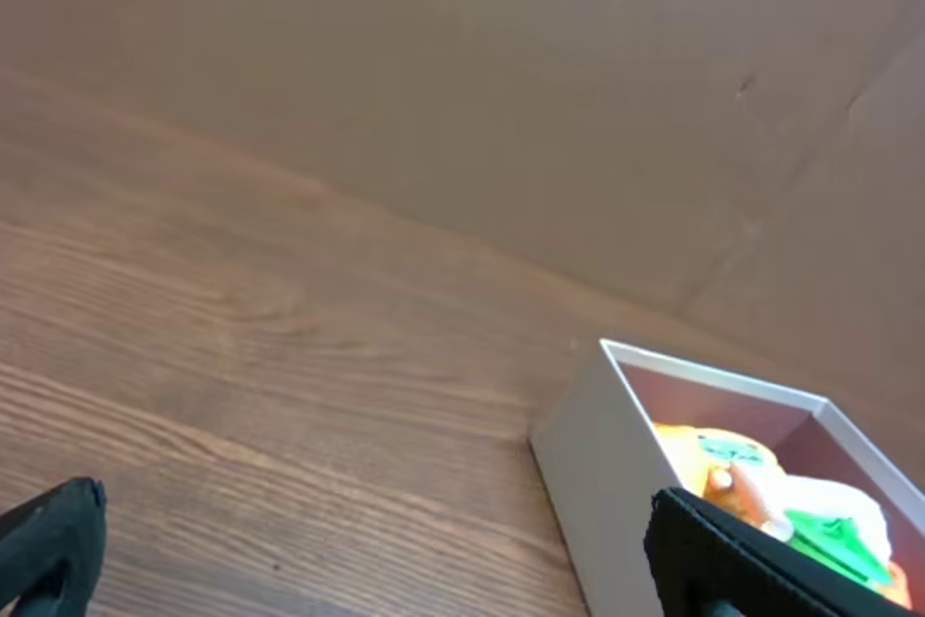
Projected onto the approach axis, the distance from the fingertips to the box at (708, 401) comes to 9.4 inches.
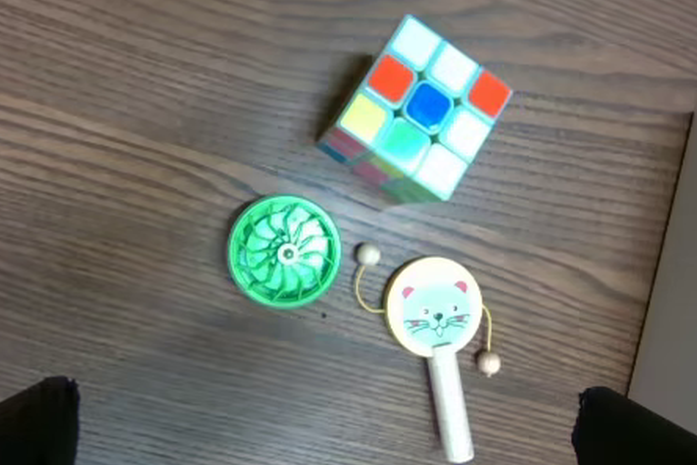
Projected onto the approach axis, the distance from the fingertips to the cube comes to 5.1 inches.
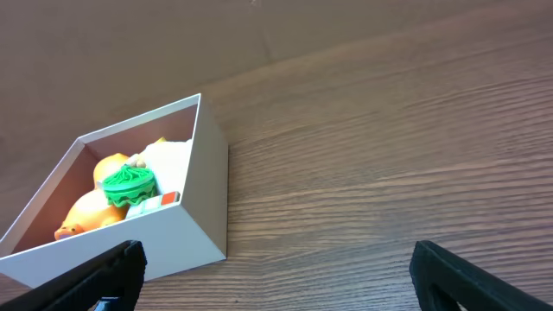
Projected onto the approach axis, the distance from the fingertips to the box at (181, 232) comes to 4.8 inches.
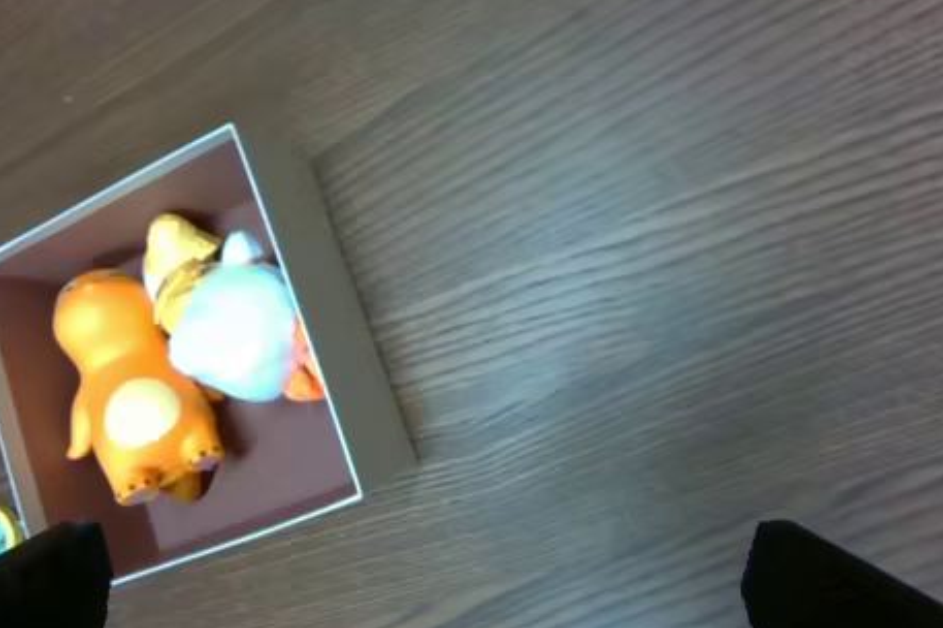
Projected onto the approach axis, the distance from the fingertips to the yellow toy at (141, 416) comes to 9.4 inches.
